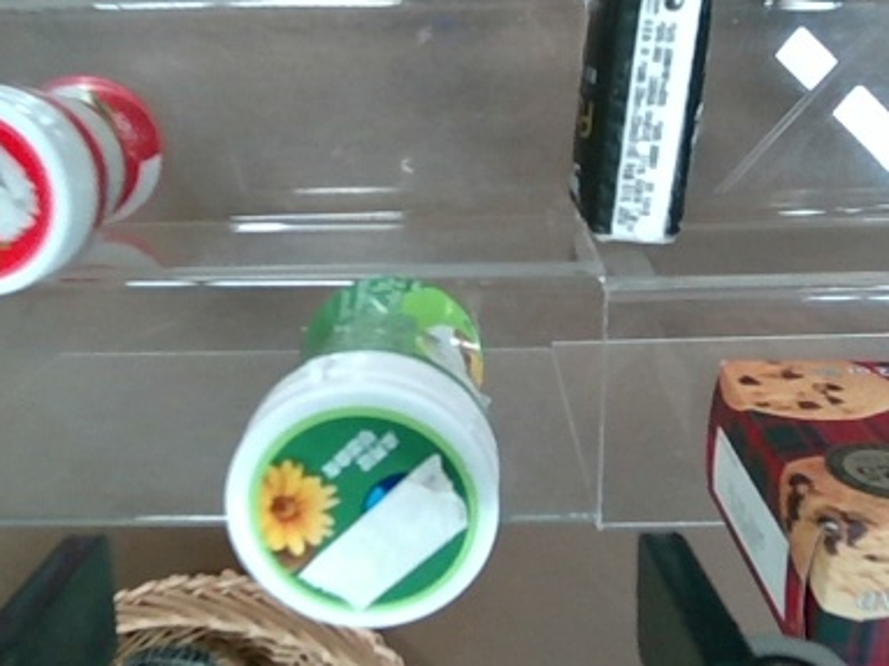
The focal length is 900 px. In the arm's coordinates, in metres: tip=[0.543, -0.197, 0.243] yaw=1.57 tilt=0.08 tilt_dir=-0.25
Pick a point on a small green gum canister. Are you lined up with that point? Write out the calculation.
Small green gum canister: at (370, 465)
Spot straight below the gripper: (387, 488)
Error right in the picture ≈ -0.004 m
Error up in the picture ≈ 0.004 m
Picture right, in the arm's axes = (cos(yaw), sin(yaw)) = (cos(1.57), sin(1.57)) = (0.001, 1.000)
Picture up, in the arm's axes = (-sin(yaw), cos(yaw)) = (-1.000, 0.001)
Move = error right × picture right + error up × picture up = -0.004 × (0.001, 1.000) + 0.004 × (-1.000, 0.001) = (-0.004, -0.004) m
Target = tip + move = (0.543, -0.197) + (-0.004, -0.004) = (0.539, -0.201) m
Distance to move = √((-0.004)² + (-0.004)²) = 0.006 m
Lined up (within 0.02 m)? 0.006 < 0.02, so yes
